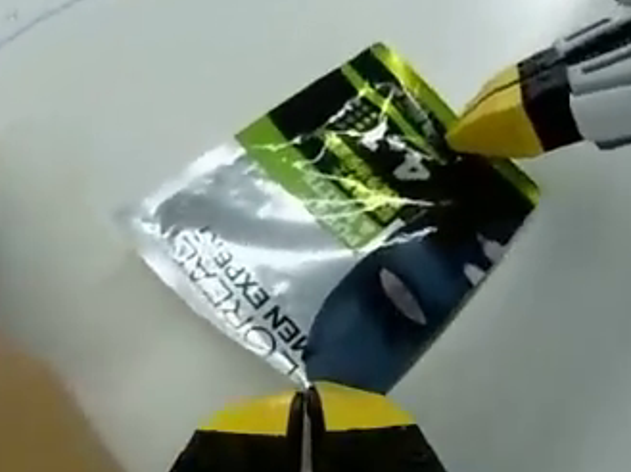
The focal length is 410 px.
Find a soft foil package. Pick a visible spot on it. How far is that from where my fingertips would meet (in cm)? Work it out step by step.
Where the fingertips would meet: pixel (287, 367), depth ≈ 12.4 cm
Soft foil package: pixel (330, 235), depth ≈ 16.3 cm
Ahead = object depth - fingertip depth = 16.3 - 12.4 = 3.9 cm
Right of the fingertips ≈ 1.7 cm
Down from the fingertips ≈ -4.1 cm
Distance = √(ahead² + right² + down²) = √(3.9² + 1.7² + (-4.1)²) = 5.9 cm
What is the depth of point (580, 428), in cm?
13.2
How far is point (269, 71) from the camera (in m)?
0.224
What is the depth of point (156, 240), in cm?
15.9
